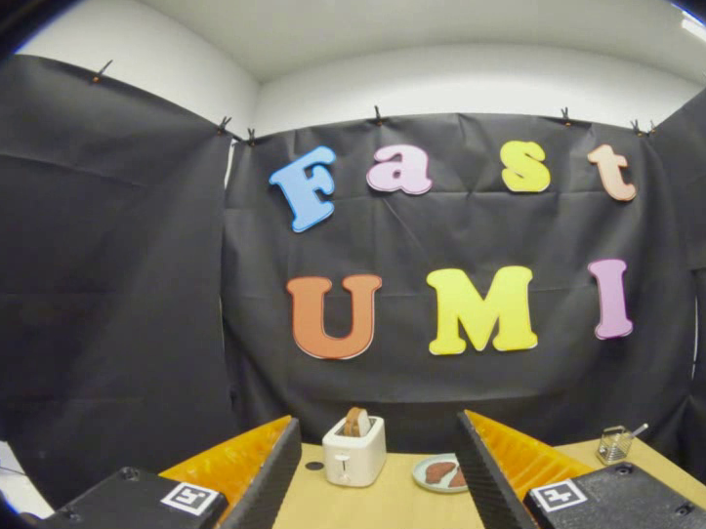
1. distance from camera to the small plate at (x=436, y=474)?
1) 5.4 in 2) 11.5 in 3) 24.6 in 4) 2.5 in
3
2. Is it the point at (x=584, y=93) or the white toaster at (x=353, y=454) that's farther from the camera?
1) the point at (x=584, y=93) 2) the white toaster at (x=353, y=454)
1
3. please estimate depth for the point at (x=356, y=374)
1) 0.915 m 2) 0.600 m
1
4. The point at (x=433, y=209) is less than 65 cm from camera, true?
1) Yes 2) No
2
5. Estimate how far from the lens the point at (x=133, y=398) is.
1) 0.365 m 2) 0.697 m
2
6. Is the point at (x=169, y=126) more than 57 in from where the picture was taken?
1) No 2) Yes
1
